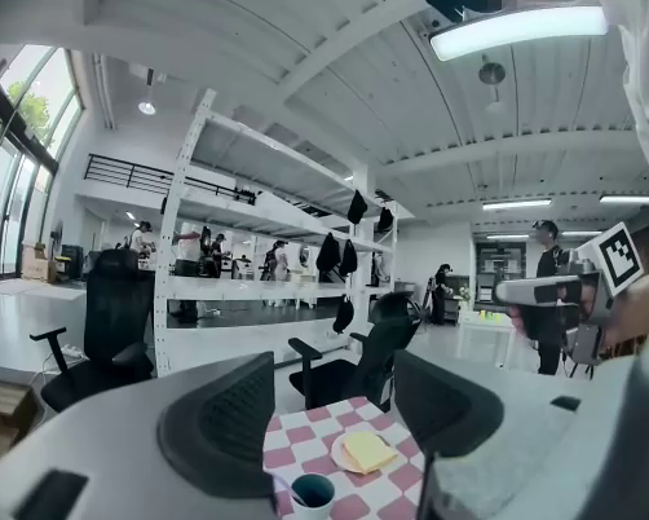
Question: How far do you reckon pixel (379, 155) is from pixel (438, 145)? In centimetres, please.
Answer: About 83.1 centimetres

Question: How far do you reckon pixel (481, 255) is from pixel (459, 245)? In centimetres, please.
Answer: About 85.0 centimetres

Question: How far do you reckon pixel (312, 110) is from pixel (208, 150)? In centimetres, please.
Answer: About 128.7 centimetres

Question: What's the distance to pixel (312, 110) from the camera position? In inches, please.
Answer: About 69.1 inches

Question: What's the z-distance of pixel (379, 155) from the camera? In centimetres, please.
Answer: About 253.8 centimetres

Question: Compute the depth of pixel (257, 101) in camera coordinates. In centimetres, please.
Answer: About 138.3 centimetres

